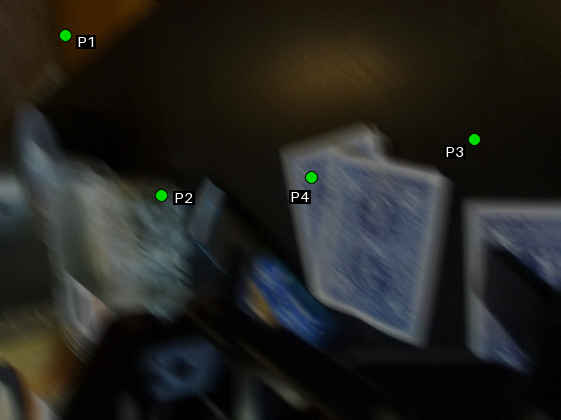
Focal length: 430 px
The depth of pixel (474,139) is 18.7cm.
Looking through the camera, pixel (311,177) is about 25.1cm away.
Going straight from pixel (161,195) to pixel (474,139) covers 24.1cm.
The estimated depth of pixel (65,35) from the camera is 241.7cm.
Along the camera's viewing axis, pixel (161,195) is 34.5cm out.
